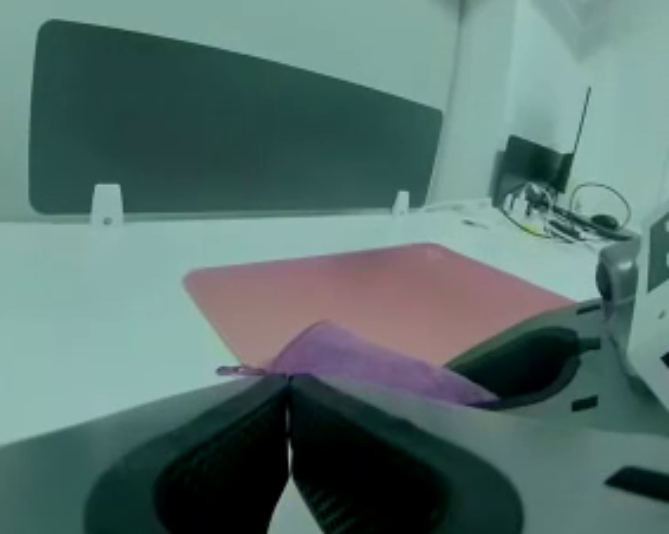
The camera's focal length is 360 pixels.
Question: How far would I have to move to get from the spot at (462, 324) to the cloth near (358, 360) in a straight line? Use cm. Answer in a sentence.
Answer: I get 19 centimeters.

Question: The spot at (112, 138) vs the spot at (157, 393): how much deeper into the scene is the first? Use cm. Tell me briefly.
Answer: Around 16 centimeters, I think.

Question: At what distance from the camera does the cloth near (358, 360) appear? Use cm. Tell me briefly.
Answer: Around 20 centimeters.

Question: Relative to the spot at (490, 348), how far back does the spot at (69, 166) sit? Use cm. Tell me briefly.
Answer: Close to 14 centimeters.

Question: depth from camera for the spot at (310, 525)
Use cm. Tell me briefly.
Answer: About 15 centimeters.

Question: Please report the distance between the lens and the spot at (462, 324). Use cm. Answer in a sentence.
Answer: The camera is 35 centimeters from the spot at (462, 324).

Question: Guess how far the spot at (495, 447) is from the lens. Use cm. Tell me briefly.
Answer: 7 centimeters.

